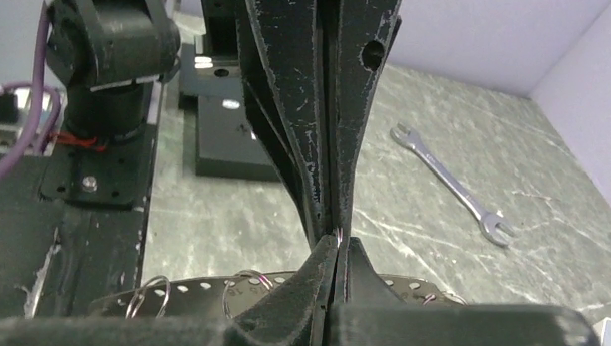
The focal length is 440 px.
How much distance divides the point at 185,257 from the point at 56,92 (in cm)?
21.3

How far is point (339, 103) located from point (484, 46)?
0.753 metres

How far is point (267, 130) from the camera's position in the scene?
187mm

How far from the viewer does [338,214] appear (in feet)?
0.500

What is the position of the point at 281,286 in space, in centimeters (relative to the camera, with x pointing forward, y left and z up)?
(9.9, 0.5, -2.6)

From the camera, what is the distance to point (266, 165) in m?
0.464

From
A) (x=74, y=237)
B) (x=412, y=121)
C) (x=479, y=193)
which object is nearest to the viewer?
(x=74, y=237)

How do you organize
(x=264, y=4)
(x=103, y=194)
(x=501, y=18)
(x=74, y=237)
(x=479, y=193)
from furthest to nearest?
1. (x=501, y=18)
2. (x=479, y=193)
3. (x=103, y=194)
4. (x=74, y=237)
5. (x=264, y=4)

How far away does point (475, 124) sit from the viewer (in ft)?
2.336

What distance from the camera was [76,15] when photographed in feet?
1.106

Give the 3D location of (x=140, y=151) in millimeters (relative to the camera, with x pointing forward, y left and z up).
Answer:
(446, 158, 20)

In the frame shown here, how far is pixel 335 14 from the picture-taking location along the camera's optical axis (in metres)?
0.128

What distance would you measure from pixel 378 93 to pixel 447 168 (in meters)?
0.166

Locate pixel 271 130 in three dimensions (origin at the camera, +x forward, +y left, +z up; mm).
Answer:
(185, 13, 17)

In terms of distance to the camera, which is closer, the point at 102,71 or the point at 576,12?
the point at 102,71

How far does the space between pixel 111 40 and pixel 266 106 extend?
226 millimetres

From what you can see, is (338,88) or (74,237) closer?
(338,88)

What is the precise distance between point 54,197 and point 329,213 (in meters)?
0.315

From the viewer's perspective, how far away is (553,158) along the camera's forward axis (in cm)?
71.9

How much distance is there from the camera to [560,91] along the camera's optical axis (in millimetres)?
812

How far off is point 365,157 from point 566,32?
0.536 m

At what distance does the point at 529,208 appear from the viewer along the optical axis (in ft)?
1.963

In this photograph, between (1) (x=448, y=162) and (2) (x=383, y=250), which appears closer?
(2) (x=383, y=250)
